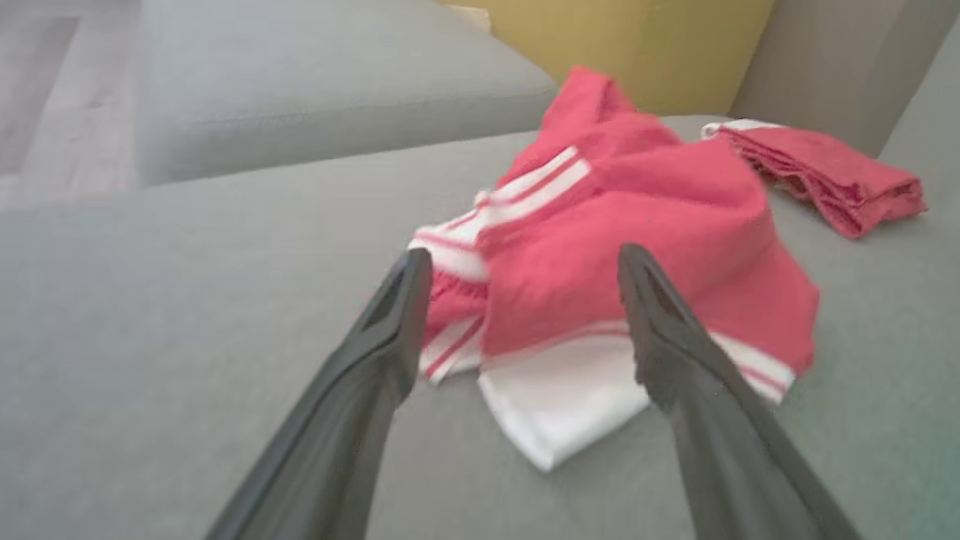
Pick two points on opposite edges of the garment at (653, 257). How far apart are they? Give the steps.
Real span: about 15.8 cm
Endpoints: (497, 419), (744, 164)
Span in the image = sqrt((744 - 497)^2 + (419 - 164)^2) = 355 px
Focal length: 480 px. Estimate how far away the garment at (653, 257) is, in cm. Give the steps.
Depth = focal length * real span / span in the image = 480 * 15.8 / 355 = 21.4 cm
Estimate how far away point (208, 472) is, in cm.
16.9
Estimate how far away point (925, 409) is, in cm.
25.4
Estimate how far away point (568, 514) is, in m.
0.178
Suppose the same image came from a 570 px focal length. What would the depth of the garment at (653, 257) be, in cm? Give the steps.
Depth = focal length * real span / span in the image = 570 * 15.8 / 355 = 25.4 cm
